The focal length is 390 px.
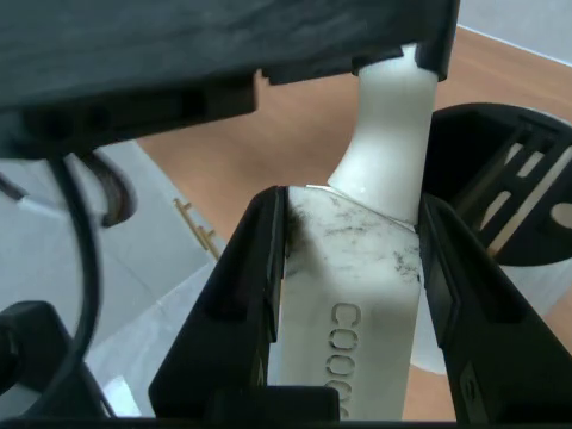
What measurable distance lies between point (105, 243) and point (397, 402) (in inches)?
44.87

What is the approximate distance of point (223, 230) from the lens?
522 mm

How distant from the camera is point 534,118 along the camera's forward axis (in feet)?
0.867

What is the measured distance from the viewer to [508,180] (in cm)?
24.2

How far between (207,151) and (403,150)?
558mm

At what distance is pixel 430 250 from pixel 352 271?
2.5cm

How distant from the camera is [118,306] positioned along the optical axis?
4.223ft

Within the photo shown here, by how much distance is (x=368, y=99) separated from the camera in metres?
0.115

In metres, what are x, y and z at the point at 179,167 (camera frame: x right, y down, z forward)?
(-0.166, -0.075, 0.629)

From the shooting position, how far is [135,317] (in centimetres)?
136.6

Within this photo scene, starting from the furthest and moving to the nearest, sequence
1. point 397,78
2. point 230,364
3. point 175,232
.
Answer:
point 175,232
point 397,78
point 230,364

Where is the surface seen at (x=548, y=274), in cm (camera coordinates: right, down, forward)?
(15.0, 3.4, 20.8)

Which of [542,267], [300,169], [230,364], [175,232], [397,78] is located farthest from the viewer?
[175,232]

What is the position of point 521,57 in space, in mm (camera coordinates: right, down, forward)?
(428, -286, 666)

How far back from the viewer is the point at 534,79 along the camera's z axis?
622 millimetres

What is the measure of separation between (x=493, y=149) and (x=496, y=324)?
23.1 centimetres

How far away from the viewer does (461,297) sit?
8.6 cm

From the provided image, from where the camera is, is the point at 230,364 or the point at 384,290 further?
the point at 384,290

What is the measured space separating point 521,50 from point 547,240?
622 millimetres

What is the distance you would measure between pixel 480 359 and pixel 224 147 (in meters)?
0.602

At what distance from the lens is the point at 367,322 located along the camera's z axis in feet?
0.405

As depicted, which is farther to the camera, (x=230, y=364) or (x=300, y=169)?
(x=300, y=169)

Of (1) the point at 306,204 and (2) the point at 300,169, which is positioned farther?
(2) the point at 300,169
